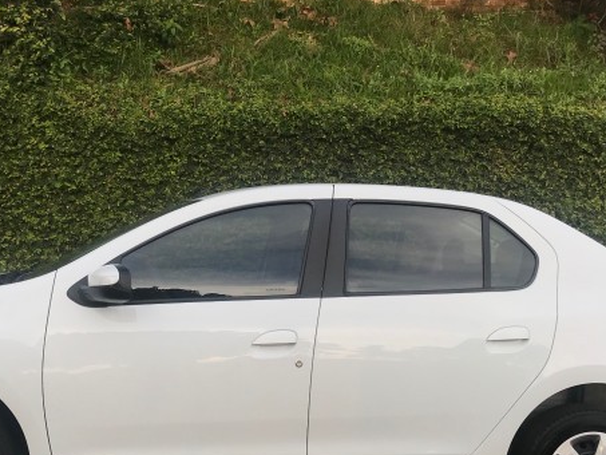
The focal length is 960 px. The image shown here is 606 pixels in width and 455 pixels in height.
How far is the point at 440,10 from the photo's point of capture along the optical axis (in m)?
10.2

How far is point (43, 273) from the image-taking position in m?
4.24

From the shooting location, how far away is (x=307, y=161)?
721 centimetres

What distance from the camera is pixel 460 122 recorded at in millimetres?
7151

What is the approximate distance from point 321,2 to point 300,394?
681 centimetres

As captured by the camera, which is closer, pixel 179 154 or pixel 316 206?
pixel 316 206

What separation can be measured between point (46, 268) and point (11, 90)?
3.31m

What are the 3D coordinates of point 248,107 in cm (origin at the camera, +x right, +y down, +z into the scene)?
(-41, -90, 717)

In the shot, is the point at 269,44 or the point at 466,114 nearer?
the point at 466,114

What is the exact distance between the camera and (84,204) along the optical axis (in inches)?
284

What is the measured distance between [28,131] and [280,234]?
11.6ft

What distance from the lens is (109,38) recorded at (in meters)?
8.33

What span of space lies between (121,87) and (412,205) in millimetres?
3746

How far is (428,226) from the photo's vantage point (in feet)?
14.5

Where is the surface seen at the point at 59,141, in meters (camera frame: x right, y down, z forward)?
(-1.84, -0.65, 7.16)

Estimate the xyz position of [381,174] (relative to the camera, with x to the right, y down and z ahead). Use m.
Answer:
(0.59, -0.40, 7.19)

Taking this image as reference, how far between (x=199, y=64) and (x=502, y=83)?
8.66 ft

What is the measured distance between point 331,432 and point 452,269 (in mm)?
905

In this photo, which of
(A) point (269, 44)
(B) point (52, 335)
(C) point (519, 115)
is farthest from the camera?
(A) point (269, 44)

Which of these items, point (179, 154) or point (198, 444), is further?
point (179, 154)

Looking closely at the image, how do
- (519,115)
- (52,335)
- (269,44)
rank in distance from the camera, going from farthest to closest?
(269,44)
(519,115)
(52,335)

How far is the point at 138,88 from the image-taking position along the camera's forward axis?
7.49m

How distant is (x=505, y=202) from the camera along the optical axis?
452cm
